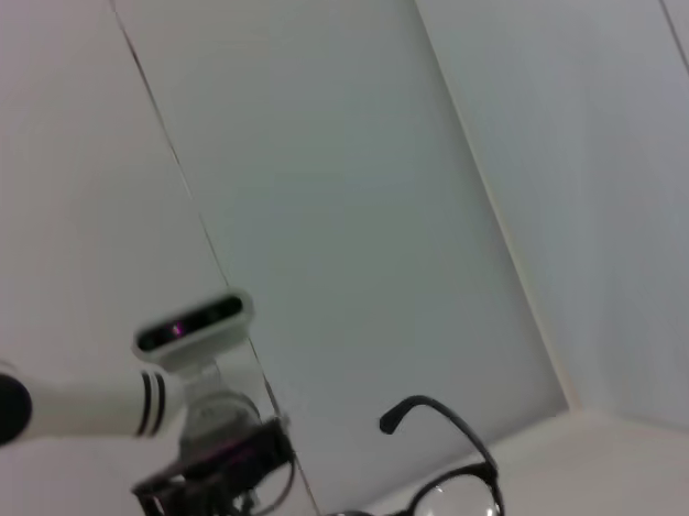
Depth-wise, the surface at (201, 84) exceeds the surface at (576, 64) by 16.4 cm.
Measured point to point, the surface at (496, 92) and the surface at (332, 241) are 28.0 cm apart.
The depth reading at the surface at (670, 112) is 60.0 cm.
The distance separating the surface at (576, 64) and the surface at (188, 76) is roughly 46.3 cm.
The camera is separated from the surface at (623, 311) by 74.9 cm.
